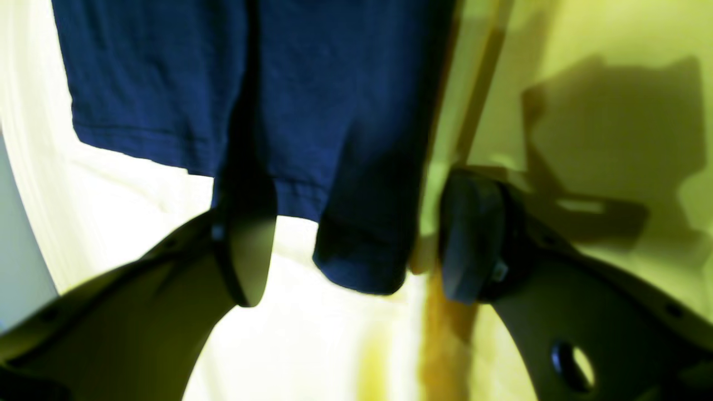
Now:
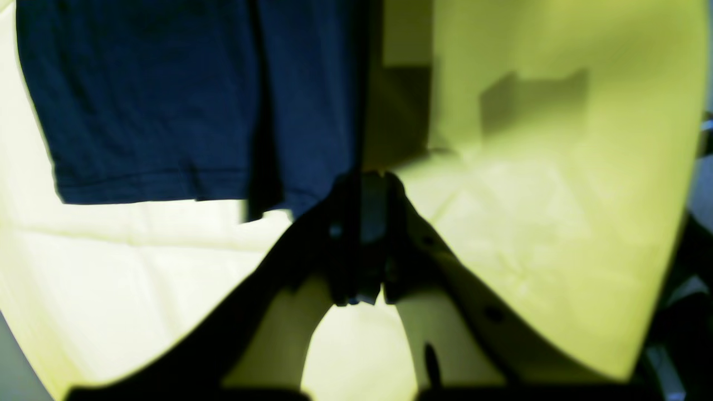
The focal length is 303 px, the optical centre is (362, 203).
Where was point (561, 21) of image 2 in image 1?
out of view
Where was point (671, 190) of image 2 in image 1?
out of view
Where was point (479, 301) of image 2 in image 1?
on the gripper
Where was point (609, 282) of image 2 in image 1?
out of view
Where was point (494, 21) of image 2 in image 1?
out of view
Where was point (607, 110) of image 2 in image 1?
out of view
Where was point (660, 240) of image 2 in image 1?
out of view
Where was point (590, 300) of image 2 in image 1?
out of view
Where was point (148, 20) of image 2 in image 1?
out of view
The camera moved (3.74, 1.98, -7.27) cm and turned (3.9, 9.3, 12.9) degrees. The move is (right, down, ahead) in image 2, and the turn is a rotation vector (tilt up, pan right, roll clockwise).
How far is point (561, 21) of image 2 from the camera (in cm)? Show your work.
Same point in image 1: out of view, so can't triangulate
Estimated depth ≈ 13.5 cm
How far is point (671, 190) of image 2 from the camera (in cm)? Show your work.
Same point in image 1: out of view, so can't triangulate
Estimated depth ≈ 15.1 cm
